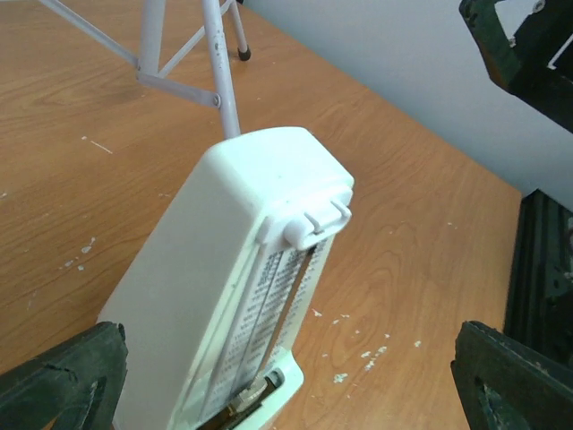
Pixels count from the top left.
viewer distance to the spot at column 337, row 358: 0.281 metres
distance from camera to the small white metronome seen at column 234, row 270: 0.089 metres
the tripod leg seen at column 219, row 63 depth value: 0.243 metres
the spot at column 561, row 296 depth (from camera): 0.412 metres
